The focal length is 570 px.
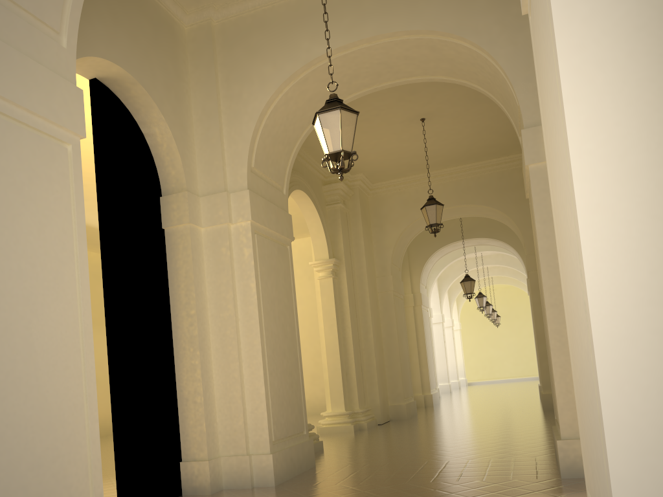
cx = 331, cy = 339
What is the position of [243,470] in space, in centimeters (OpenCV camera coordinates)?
(-116, 173, 748)

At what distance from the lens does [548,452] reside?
805 centimetres

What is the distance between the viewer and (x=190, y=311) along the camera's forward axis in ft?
24.7

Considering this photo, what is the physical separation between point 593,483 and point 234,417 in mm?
5411

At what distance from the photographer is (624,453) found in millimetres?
2114

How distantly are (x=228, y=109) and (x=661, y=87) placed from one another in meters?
6.74

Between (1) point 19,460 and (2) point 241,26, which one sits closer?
(1) point 19,460

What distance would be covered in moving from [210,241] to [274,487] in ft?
11.2

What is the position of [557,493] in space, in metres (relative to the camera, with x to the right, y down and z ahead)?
(2.24, 1.53, 5.63)

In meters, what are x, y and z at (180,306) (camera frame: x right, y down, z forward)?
(-2.01, -0.43, 7.57)

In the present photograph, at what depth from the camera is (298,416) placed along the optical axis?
28.0 feet

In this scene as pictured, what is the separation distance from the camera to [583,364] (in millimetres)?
2686

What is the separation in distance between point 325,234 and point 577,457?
30.0ft

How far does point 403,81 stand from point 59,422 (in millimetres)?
6832

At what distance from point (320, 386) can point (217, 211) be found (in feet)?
45.6

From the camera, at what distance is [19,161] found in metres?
4.17

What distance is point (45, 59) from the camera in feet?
14.8

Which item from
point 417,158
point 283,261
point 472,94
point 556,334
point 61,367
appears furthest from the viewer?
point 417,158

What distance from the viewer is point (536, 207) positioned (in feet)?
21.3

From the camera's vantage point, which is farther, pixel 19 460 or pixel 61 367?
pixel 61 367

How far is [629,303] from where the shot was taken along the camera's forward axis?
212cm

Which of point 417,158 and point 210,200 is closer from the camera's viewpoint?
point 210,200

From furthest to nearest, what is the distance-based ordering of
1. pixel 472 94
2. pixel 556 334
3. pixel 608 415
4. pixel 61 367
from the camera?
pixel 472 94
pixel 556 334
pixel 61 367
pixel 608 415
